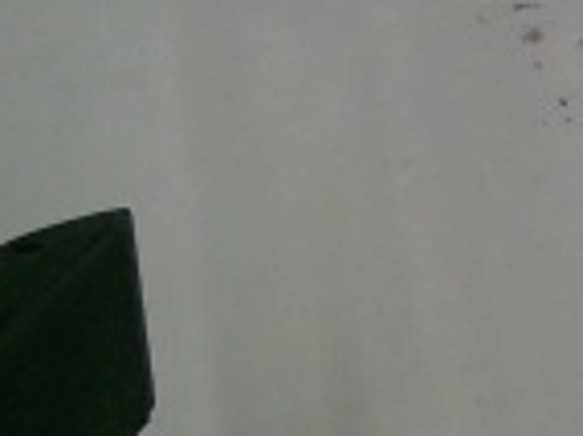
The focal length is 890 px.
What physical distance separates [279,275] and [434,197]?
4.6 centimetres

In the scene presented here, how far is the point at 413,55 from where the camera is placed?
25.0 centimetres

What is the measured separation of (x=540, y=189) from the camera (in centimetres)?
23.7

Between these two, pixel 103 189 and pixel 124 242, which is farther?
pixel 103 189

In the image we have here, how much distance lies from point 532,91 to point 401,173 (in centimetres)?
4.6

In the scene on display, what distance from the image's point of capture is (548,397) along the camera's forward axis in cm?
21.9

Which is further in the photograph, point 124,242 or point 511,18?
point 511,18

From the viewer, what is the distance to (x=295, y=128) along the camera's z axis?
0.242m

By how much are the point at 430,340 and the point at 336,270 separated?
30mm

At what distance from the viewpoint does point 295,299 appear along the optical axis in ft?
0.745

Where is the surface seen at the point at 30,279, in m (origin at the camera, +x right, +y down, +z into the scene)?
(-0.022, 0.005, 0.085)

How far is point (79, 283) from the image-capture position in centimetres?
8.6

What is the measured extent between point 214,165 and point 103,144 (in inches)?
1.09

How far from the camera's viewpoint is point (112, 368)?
92 mm

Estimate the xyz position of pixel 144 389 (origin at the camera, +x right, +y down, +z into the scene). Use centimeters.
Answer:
(-1.5, 1.8, 9.9)

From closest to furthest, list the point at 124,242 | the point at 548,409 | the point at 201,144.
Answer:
1. the point at 124,242
2. the point at 548,409
3. the point at 201,144

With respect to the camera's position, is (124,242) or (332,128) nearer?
(124,242)

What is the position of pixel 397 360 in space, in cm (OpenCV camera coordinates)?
(2.7, 3.6, 22.2)

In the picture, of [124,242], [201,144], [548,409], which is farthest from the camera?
[201,144]

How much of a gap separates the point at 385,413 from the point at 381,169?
64mm

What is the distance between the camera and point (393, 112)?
0.244 m

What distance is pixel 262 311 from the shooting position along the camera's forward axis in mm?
226

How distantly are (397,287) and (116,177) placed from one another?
0.250ft
